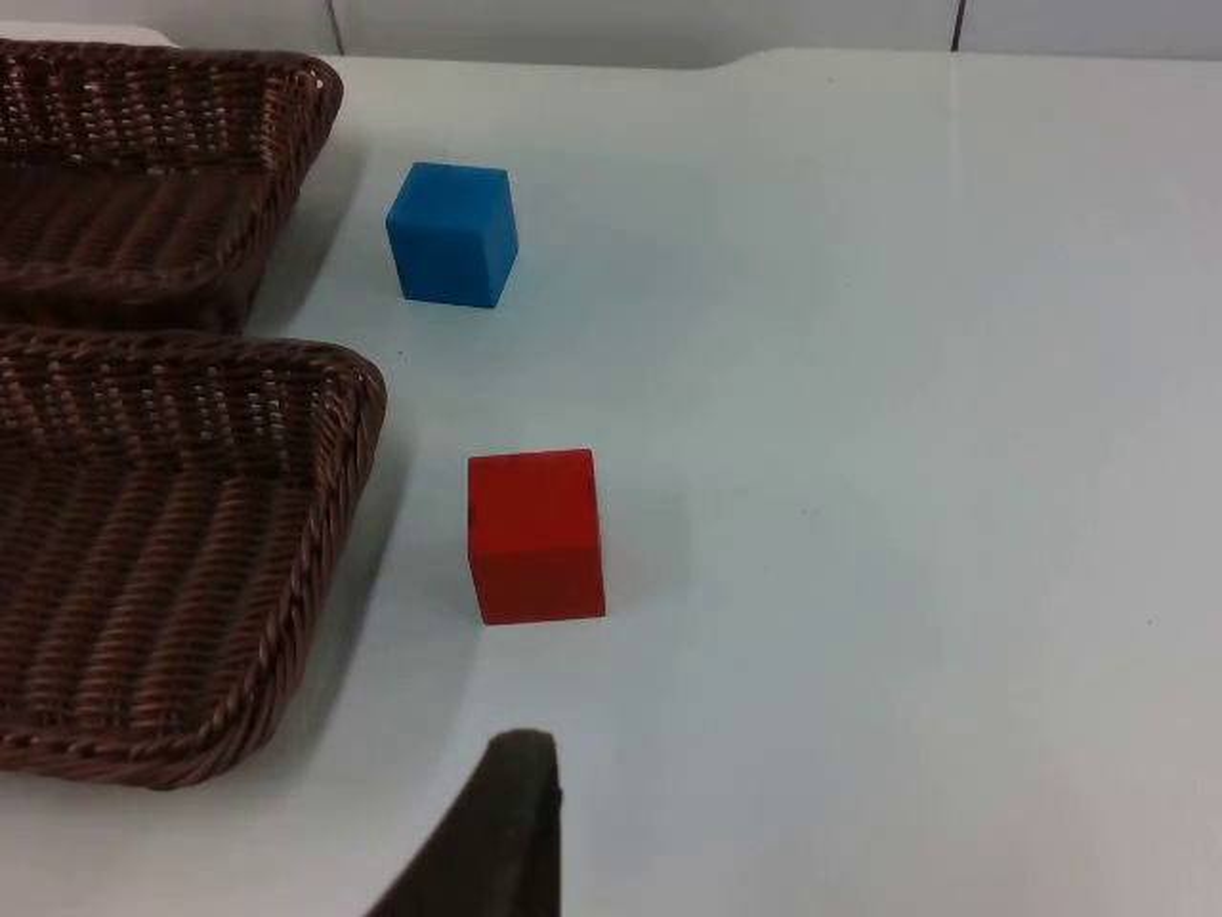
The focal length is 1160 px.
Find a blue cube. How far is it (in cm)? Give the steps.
Location: (451, 230)
Opposite edges: (445, 301), (457, 166)
Span in pixels = √((457 - 445)² + (301 - 166)²) = 136 px
Physical span ≈ 6.7 cm
Distance = focal length · physical span / span in pixels = 1160 · 6.7 / 136 = 57.1 cm
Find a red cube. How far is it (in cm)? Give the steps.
Location: (531, 501)
Opposite edges: (527, 453), (539, 619)
Span in pixels = √((539 - 527)² + (619 - 453)²) = 166 px
Physical span ≈ 6.6 cm
Distance = focal length · physical span / span in pixels = 1160 · 6.6 / 166 = 46.1 cm
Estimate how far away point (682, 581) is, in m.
0.476
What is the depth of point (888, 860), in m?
0.397
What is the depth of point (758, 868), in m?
0.398
